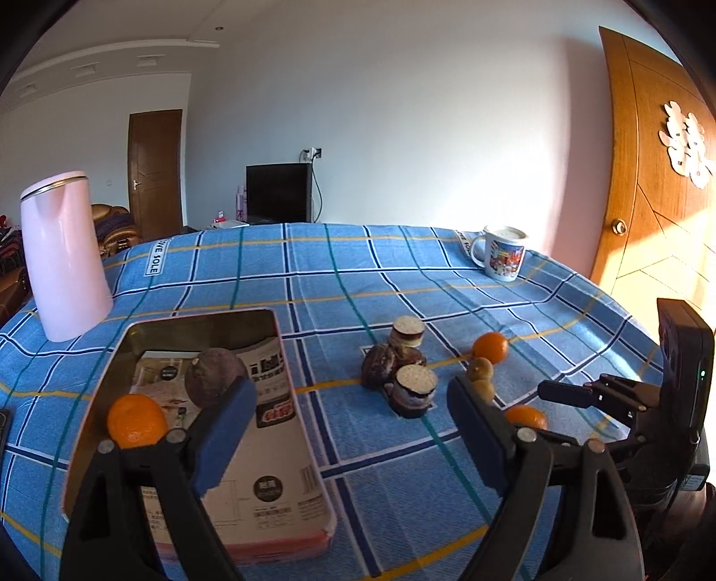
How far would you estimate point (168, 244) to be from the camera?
397mm

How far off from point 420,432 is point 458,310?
0.22 metres

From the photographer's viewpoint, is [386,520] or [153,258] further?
[153,258]

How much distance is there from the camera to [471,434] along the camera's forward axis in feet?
0.27

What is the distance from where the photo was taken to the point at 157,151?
2.82 m

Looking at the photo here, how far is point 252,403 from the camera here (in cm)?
10.6

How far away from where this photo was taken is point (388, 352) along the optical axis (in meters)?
0.22

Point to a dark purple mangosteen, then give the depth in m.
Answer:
(215, 382), 0.167 m

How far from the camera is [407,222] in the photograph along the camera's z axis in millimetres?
1401

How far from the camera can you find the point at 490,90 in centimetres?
83.7

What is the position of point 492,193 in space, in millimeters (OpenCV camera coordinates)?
(648, -516, 1056)

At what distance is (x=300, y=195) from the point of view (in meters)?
1.61

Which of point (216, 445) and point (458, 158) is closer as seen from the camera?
point (216, 445)

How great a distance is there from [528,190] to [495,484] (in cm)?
127.5

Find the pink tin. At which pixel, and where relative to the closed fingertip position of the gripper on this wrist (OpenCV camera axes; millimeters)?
(287, 532), offset (-35, 92, -19)

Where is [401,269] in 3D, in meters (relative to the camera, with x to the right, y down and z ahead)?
(0.090, -0.064, 0.476)

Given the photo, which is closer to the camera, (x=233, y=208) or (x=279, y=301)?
(x=279, y=301)

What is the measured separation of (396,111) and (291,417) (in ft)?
5.01

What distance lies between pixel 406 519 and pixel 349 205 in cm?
166.0
